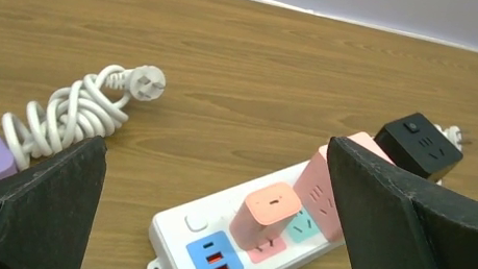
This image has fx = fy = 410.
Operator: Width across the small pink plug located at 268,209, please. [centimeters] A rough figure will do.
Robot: 6
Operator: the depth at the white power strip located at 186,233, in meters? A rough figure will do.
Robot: 0.31
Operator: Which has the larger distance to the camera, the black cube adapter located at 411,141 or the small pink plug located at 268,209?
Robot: black cube adapter
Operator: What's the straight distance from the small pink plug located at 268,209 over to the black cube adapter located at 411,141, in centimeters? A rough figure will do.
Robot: 16
